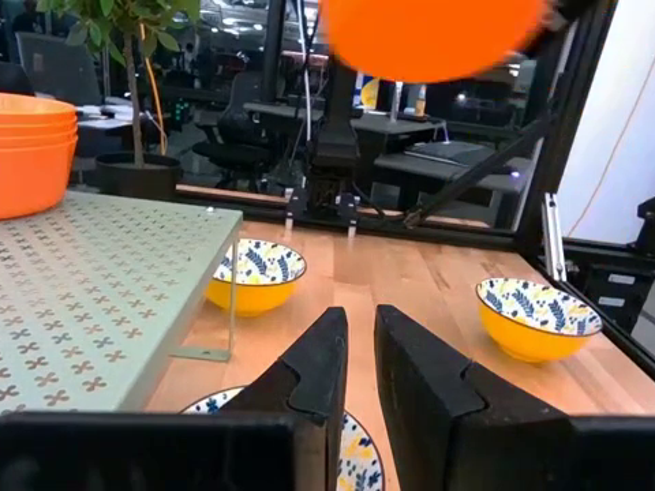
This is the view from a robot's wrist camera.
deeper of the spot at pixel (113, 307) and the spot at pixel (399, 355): The spot at pixel (113, 307)
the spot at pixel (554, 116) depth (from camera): 67.6 cm
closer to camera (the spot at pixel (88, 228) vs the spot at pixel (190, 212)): The spot at pixel (88, 228)
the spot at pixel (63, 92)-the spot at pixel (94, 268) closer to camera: The spot at pixel (94, 268)
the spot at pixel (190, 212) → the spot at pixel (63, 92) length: 186.9 cm
